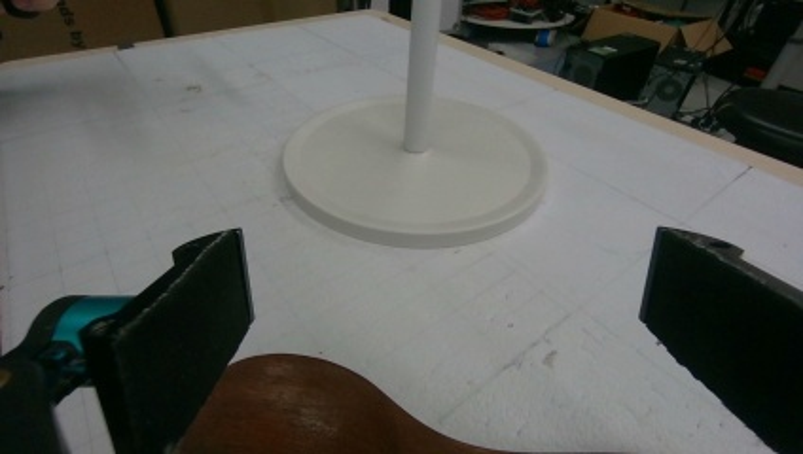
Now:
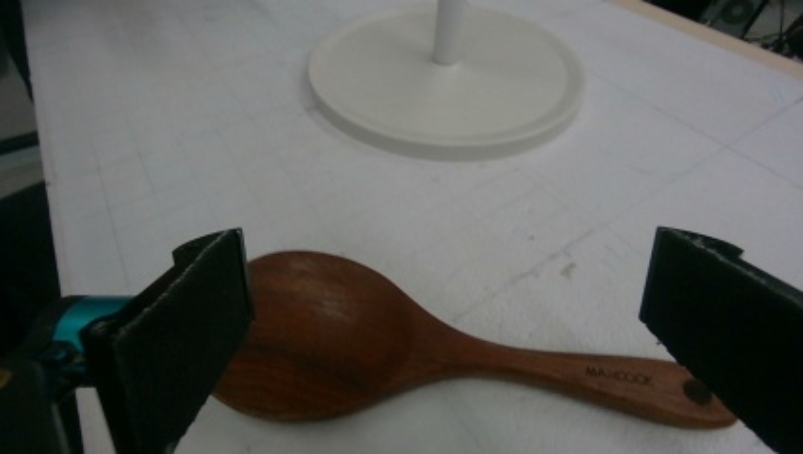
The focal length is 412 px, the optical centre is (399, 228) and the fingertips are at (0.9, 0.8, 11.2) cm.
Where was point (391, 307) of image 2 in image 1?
[373, 413]
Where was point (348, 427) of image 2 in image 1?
out of view
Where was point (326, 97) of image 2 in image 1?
[300, 187]
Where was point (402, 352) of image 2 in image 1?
out of view
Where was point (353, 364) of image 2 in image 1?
out of view
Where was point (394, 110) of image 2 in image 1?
[369, 199]
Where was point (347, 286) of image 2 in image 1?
[327, 391]
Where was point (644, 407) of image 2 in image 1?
out of view
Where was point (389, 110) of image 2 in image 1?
[363, 199]
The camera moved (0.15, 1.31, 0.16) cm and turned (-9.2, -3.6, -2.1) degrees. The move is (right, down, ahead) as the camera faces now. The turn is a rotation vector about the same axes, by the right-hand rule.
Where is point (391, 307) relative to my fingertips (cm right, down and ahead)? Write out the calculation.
Match in image 1: (373, 413)
Lens distortion: small
With the camera's turn undone = (373, 413) rotated by (9.2, 3.6, 2.1) degrees = (394, 337)
Shift in y = 337 − 307 = 30 px
Pixels from centre = 337 − 228 = 109 px
Depth = (focal length × move down − pixels from centre × move ahead) / shift = (412 × 1.31 − 109 × 0.16) / 30 = (539.72 − 17.44) / 30 = 522.28 / 30 = 17.4 cm
Right of the camera = (x − centre x) × depth / focal length = (391 − 399) × 17.4 / 412 = -0.3 cm
Down from the camera = (y − centre y) × depth / focal length = (307 − 228) × 17.4 / 412 = 3.3 cm
Offset = (right, down, depth) − fingertips = (-0.3, 3.3, 17.4) − (0.9, 0.8, 11.2) = (-1.2, 2.5, 6.2) cm
Is that point where the fingertips would close? no
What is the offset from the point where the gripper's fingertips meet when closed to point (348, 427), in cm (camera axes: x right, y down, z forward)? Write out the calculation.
Match in image 1: out of view, so can't triangulate
Estimated depth ≈ 14.8 cm
Right of the camera = (x − centre x) × depth / focal length = (348 − 399) × 14.8 / 412 = -1.8 cm
Down from the camera = (y − centre y) × depth / focal length = (427 − 228) × 14.8 / 412 = 7.1 cm
Offset = (right, down, depth) − fingertips = (-1.8, 7.1, 14.8) − (0.9, 0.8, 11.2) = (-2.7, 6.3, 3.6) cm
Is that point where the fingertips would close? no
